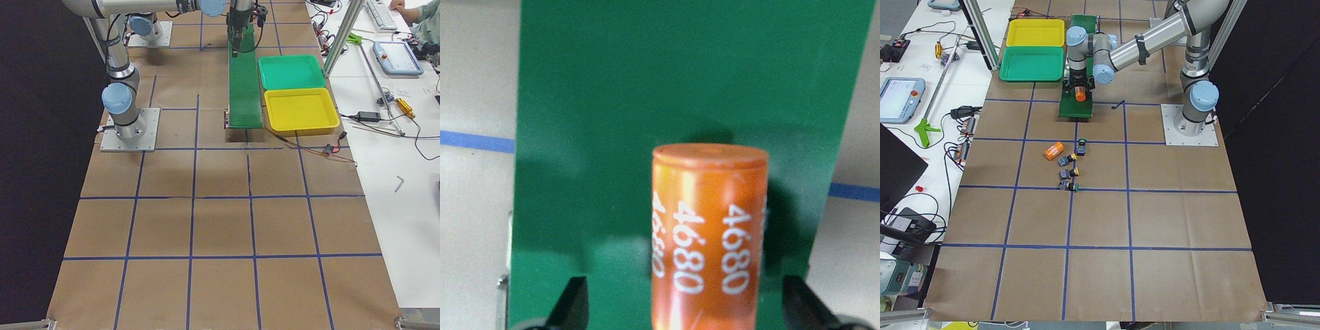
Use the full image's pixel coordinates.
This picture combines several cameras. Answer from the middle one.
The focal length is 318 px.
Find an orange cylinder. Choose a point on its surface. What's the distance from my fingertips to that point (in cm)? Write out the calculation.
Where the fingertips would meet: pixel (686, 280), depth ≈ 16.0 cm
Orange cylinder: pixel (709, 234), depth ≈ 11.5 cm
Ahead = object depth − fingertip depth = 11.5 − 16.0 = -4.5 cm
Right of the fingertips ≈ 0.5 cm
Down from the fingertips ≈ -3.3 cm
Straight-line distance = √(ahead² + right² + down²) = √((-4.5)² + 0.5² + (-3.3)²) = 5.6 cm
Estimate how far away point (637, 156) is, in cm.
14.9
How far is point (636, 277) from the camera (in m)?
0.163
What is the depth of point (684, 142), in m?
0.145
